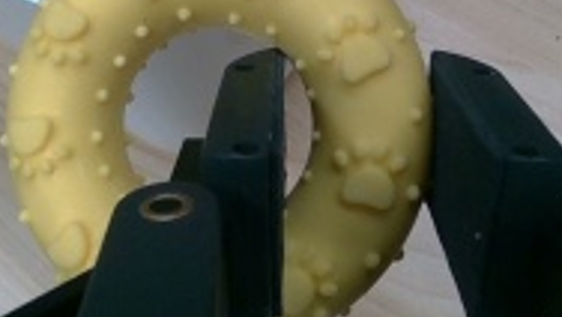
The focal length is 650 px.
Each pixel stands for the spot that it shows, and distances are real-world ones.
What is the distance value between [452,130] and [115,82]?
51mm

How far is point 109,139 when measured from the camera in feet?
0.330

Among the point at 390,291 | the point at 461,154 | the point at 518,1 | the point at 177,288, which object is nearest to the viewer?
the point at 177,288

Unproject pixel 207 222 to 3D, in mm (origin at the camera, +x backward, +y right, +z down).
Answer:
(-71, -8, 7)

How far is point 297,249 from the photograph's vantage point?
0.319 ft

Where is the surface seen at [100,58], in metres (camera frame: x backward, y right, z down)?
(-0.097, -0.027, -0.015)

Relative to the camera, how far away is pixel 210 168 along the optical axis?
7.7cm

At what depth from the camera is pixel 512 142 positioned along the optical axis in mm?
76

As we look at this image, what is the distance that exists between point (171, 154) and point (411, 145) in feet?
0.751

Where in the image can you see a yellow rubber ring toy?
(180, 70)

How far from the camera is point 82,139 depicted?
0.098 m

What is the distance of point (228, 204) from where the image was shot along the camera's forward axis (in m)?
0.078

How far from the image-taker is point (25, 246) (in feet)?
1.003

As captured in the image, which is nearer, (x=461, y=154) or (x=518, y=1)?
(x=461, y=154)

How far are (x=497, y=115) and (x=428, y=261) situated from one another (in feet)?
0.705

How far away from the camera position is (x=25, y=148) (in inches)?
3.87

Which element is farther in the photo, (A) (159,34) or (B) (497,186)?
(A) (159,34)

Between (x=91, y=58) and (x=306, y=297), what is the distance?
47mm
